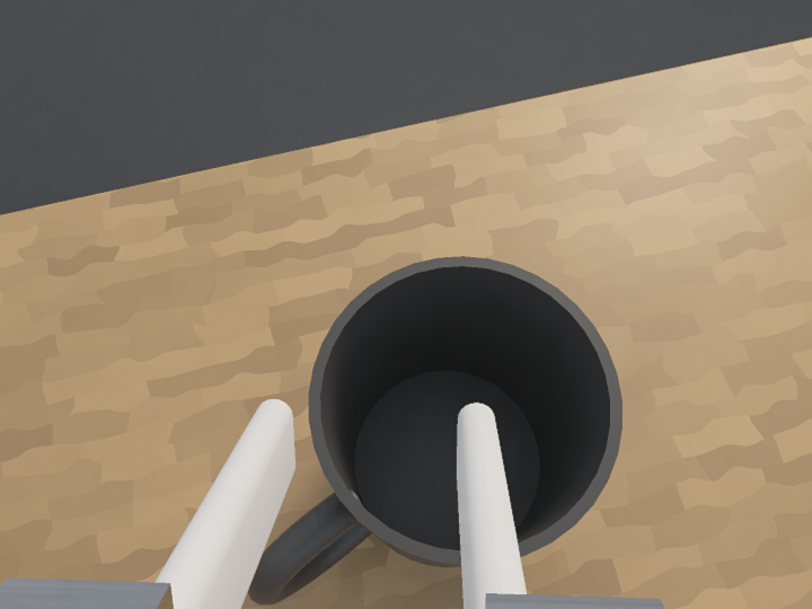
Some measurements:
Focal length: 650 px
The gripper needs to line up with the mug at (x=414, y=402); what side-to-side move does that take? Answer: 0.2 cm right
What is the current distance between the fingertips and pixel (x=234, y=263)? Answer: 19.5 cm
Which way is pixel (x=561, y=161) from the fingertips, left or right, and how far? Answer: 6.9 cm right
In the left-right direction, how far is pixel (x=738, y=81) from the fingers? Answer: 16.0 cm right
